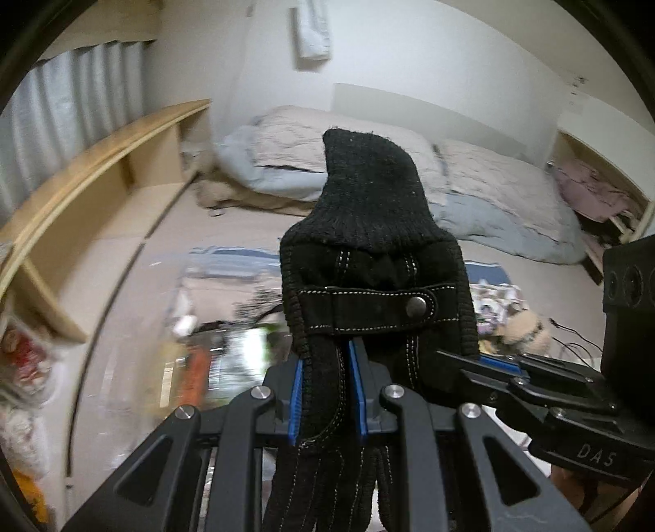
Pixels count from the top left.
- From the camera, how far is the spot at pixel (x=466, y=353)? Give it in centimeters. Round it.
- 11 centimeters.
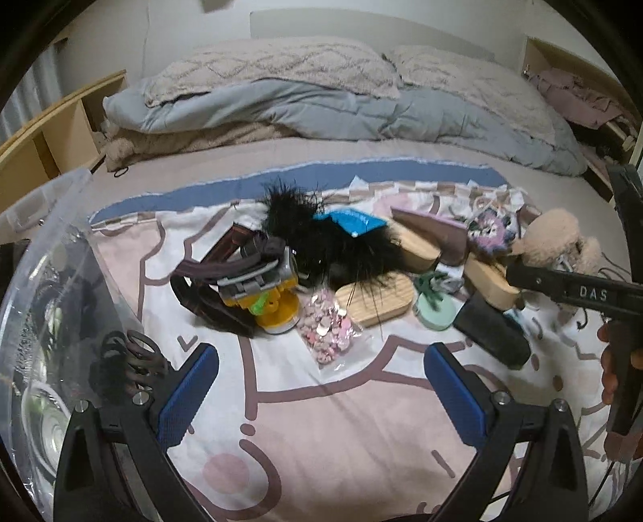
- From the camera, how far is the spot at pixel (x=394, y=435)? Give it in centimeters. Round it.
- 18 centimeters.
